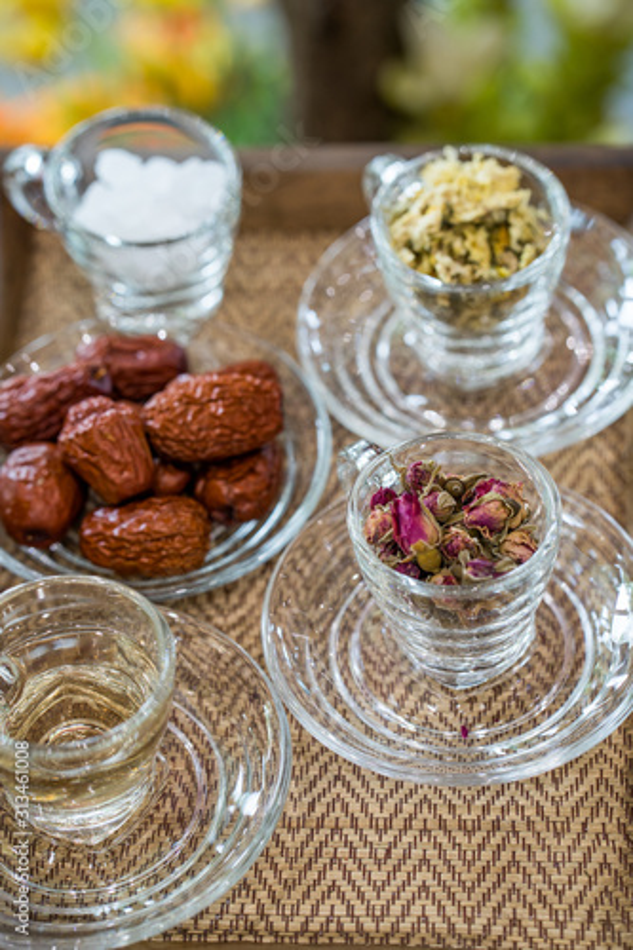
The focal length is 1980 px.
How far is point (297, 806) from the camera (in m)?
0.59
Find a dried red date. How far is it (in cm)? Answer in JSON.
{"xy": [213, 417], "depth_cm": 64.2}
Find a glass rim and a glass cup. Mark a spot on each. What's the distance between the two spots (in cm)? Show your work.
Glass rim: pixel (479, 584), depth ≈ 55.7 cm
Glass cup: pixel (457, 610), depth ≈ 56.4 cm
Gap across the image ≈ 1.0 cm
Depth gap = 56.4 - 55.7 = 0.7 cm
Total distance = √(gap across the image² + depth gap²) = √(1.0² + 0.7²) = 1.2 cm
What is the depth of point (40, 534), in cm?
63.9
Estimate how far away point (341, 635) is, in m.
0.62
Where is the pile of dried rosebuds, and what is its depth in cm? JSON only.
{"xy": [451, 525], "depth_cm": 57.3}
